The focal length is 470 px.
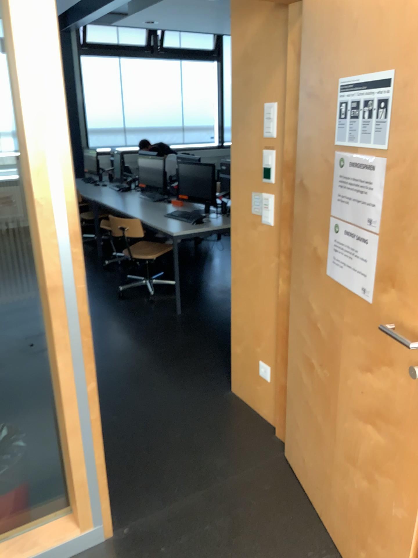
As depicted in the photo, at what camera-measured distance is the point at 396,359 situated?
127 cm

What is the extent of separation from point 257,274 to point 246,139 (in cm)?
67

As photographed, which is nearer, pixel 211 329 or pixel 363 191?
pixel 363 191

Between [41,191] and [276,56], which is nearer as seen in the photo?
[41,191]

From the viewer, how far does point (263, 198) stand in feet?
7.56

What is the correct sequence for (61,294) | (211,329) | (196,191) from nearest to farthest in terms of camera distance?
(61,294) < (211,329) < (196,191)

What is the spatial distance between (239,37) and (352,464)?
1871 millimetres

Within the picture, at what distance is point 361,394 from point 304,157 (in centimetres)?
87

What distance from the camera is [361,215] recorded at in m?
1.39

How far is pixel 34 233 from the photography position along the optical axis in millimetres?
1434

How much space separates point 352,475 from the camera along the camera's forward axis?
62.3 inches

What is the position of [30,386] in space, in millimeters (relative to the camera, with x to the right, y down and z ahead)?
(-1133, 719, 2984)

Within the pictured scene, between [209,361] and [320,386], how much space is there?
1.52m

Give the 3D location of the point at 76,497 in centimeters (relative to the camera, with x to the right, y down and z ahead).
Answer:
(-50, 85, 177)

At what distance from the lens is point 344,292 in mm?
1532

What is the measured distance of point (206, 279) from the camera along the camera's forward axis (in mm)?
4797

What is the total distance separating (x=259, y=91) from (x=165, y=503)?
187 centimetres

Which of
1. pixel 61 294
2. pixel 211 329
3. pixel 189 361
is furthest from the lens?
pixel 211 329

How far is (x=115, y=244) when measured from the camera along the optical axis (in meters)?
4.39

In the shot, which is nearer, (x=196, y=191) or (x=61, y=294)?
(x=61, y=294)

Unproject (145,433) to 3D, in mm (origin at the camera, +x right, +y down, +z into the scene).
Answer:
(-330, 852, 2482)

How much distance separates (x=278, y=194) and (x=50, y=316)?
1.12 metres

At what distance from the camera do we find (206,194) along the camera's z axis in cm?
465
